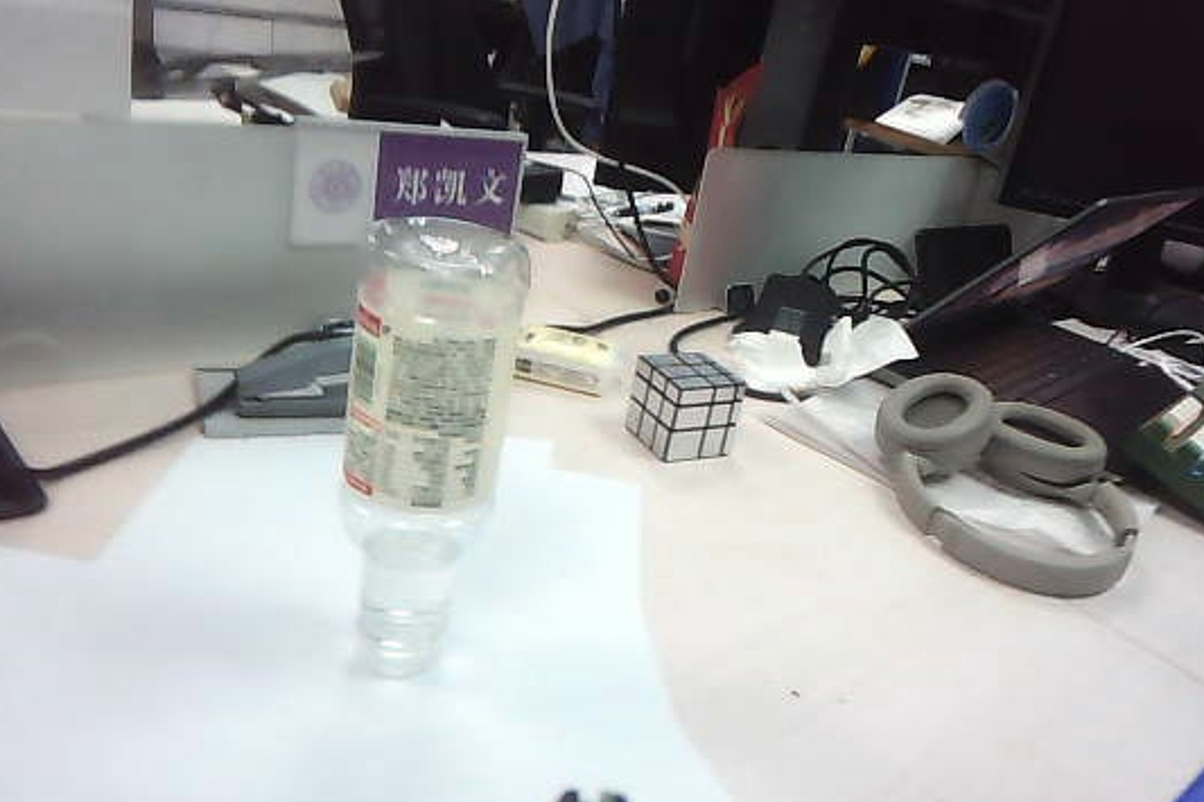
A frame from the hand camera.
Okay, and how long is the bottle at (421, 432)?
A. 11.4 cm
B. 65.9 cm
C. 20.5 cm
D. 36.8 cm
C.
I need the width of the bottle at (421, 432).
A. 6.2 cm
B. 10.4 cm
A.
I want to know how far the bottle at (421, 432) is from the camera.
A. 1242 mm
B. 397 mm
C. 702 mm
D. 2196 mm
B.
